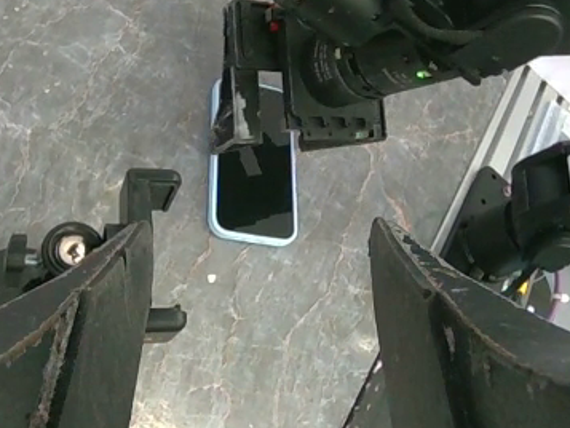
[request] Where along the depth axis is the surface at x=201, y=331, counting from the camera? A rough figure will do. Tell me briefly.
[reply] About 47 cm from the camera.
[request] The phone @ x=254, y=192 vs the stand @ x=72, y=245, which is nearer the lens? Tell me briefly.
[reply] The stand is the nearer one.
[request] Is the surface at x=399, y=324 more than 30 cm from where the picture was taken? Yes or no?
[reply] No.
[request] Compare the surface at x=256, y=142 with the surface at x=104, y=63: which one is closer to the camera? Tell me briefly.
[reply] I'd say the surface at x=256, y=142.
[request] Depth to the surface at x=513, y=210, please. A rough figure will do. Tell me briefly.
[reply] Maybe 54 cm.
